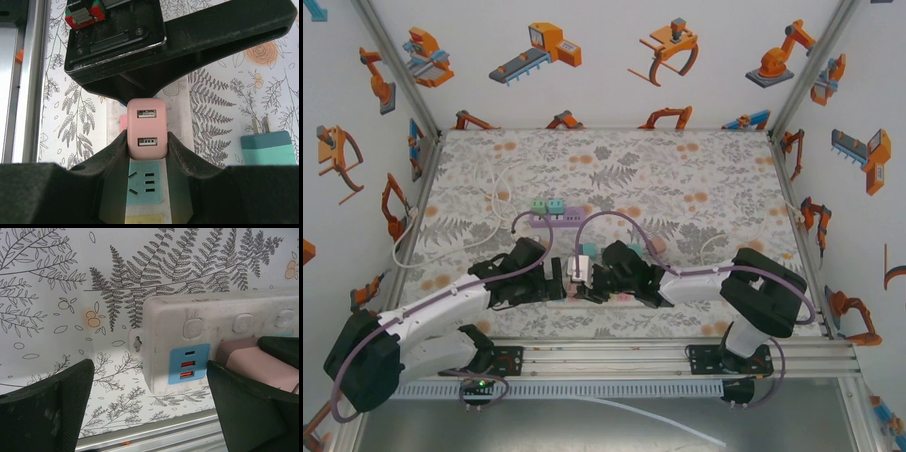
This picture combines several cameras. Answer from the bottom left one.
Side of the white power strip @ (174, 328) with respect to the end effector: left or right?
Right.
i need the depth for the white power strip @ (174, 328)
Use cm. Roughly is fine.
About 13cm.
